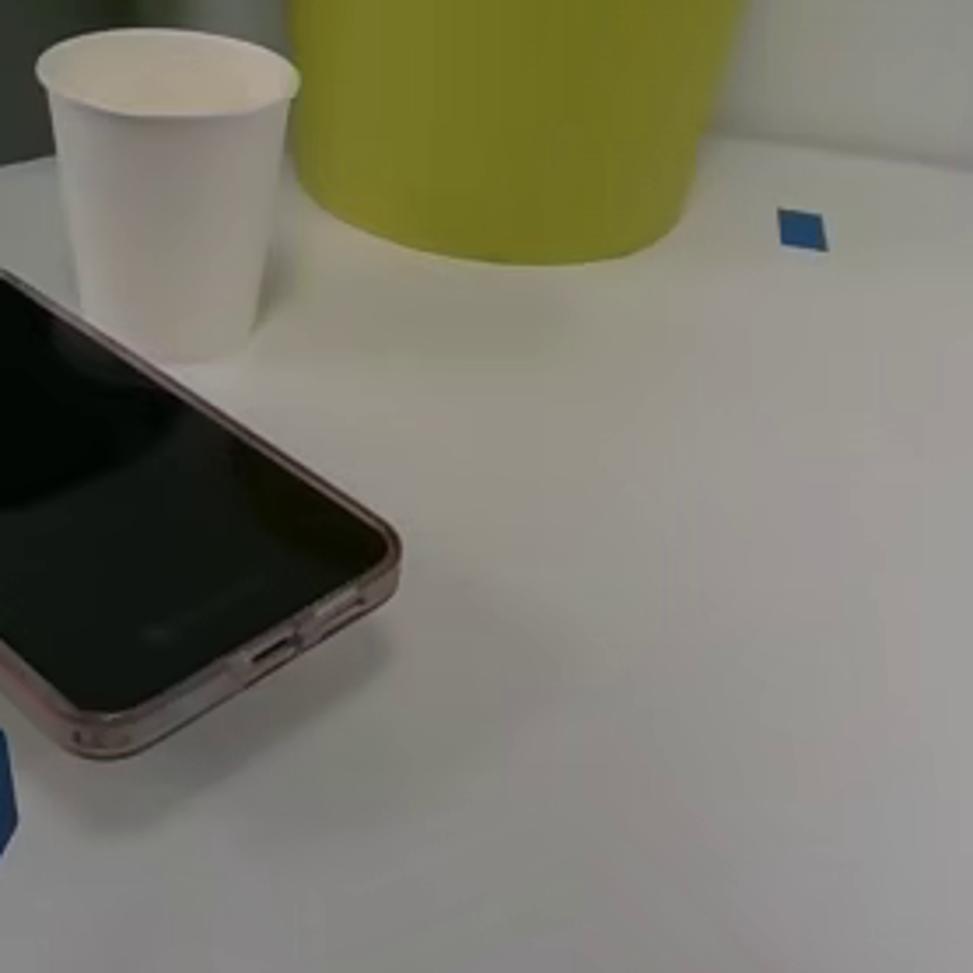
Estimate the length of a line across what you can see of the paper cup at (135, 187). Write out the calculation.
Physical size ≈ 5.9 cm
Edges: (61, 174), (271, 212)
Size in the image = √((271 - 61)² + (212 - 174)²) = 213 px
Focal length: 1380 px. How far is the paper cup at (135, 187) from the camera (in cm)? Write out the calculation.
Distance = focal length × physical size / size in the image = 1380 × 5.9 / 213 = 38.2 cm
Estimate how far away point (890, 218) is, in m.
0.585
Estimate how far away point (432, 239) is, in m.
0.494
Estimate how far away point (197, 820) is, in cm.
26.4
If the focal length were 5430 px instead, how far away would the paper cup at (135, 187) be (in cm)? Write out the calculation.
Distance = focal length × physical size / size in the image = 5430 × 5.9 / 213 = 150.4 cm
